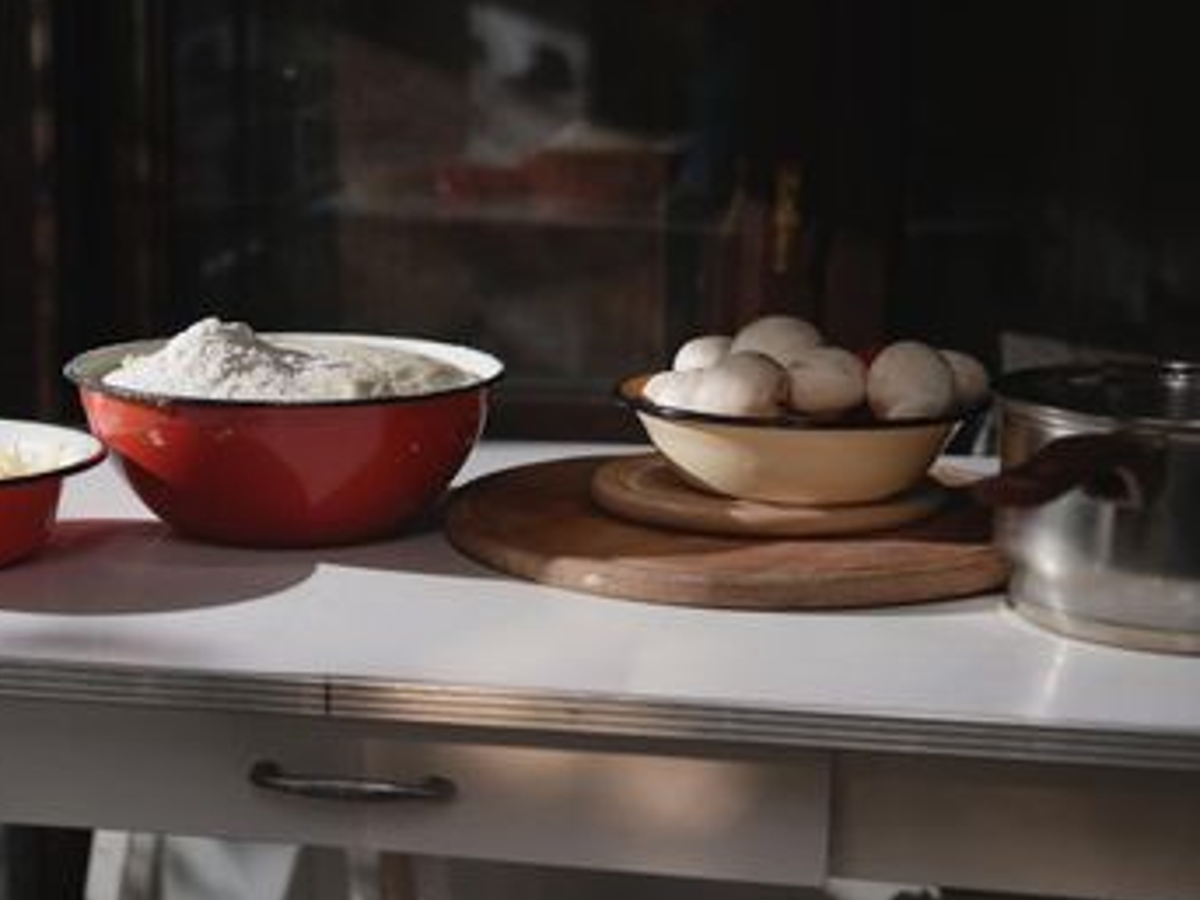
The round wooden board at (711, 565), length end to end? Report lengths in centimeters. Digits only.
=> 33
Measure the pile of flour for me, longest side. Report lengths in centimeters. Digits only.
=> 22
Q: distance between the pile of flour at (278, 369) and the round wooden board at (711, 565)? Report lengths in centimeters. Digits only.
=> 29
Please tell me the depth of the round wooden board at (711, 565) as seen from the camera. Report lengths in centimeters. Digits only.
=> 193
